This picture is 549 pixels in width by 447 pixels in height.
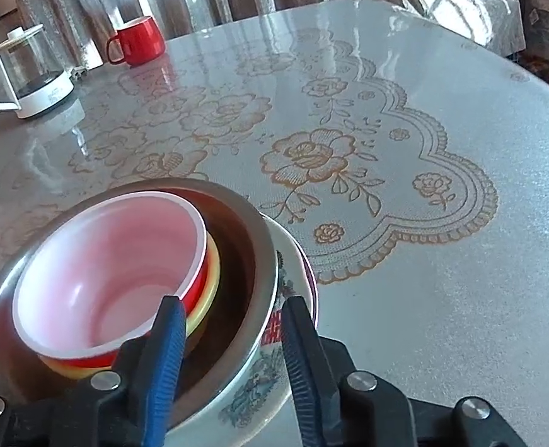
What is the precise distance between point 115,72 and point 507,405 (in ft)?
2.650

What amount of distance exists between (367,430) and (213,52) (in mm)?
691

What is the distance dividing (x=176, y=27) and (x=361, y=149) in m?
1.673

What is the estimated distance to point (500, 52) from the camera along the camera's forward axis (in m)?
1.640

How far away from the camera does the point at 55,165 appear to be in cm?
45.3

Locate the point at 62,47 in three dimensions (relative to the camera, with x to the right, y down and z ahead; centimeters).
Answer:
(-106.3, -89.1, 160.6)

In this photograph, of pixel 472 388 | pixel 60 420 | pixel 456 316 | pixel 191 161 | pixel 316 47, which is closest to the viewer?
pixel 60 420

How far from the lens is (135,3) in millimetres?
1544

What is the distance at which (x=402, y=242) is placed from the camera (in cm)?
25.5

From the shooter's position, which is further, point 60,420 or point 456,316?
point 456,316

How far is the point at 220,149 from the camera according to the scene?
1.279 feet

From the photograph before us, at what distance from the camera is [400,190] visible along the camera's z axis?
0.964 ft

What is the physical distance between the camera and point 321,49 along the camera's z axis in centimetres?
55.4

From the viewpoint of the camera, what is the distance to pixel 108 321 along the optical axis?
0.217 meters

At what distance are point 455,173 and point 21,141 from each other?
2.159 ft

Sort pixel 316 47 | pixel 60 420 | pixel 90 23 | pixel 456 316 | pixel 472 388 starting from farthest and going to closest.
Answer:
1. pixel 90 23
2. pixel 316 47
3. pixel 456 316
4. pixel 472 388
5. pixel 60 420

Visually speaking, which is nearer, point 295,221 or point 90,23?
point 295,221

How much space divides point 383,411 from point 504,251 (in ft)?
0.685

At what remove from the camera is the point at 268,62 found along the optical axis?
553mm

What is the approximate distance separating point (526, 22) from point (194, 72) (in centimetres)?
237.0

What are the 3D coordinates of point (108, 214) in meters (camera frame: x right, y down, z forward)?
(-0.102, -0.005, 0.223)

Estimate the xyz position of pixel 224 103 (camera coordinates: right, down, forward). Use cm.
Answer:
(-6.3, -15.2, 47.4)

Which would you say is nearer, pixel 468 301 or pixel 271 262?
pixel 271 262
